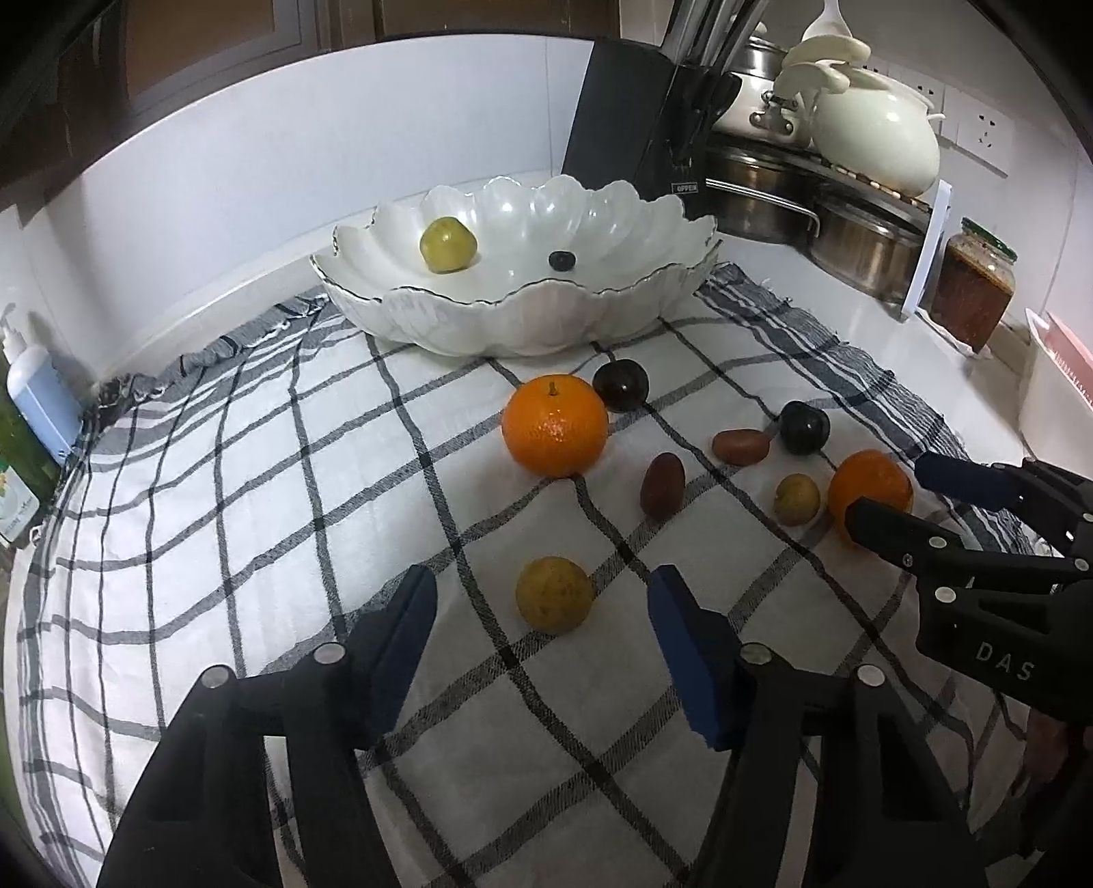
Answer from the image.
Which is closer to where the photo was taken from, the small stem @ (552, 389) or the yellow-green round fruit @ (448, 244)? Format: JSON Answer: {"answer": "small stem"}
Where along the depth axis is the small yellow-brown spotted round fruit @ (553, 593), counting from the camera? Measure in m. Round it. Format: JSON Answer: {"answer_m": 0.13}
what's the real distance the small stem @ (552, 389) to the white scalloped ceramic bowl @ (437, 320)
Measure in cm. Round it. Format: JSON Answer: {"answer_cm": 7}
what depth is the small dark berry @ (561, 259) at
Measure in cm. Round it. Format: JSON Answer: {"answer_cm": 31}
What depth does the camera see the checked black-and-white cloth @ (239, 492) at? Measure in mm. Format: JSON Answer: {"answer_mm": 190}
